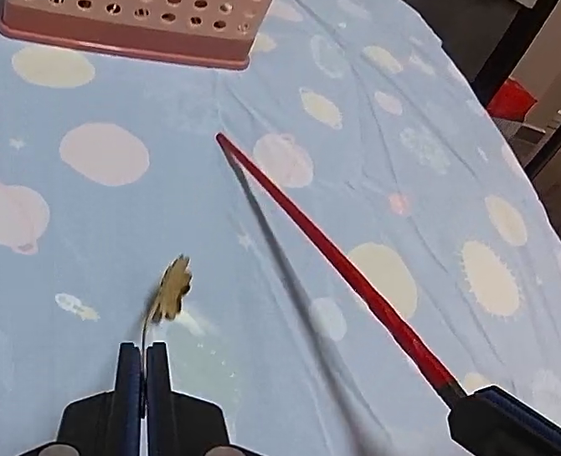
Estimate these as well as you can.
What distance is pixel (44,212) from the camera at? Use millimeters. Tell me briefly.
223 mm.
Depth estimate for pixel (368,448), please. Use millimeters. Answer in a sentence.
It's 225 mm away.
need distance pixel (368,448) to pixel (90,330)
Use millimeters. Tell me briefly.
roughly 139 mm
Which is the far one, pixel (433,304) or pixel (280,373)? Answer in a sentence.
Pixel (433,304) sits farther back.
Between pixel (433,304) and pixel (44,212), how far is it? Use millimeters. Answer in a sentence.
It comes to 226 mm.
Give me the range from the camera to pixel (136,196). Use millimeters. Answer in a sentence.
It's 254 mm away.
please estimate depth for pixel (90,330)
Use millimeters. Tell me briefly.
About 199 mm.
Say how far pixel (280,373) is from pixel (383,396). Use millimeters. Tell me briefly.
Estimated: 58 mm.
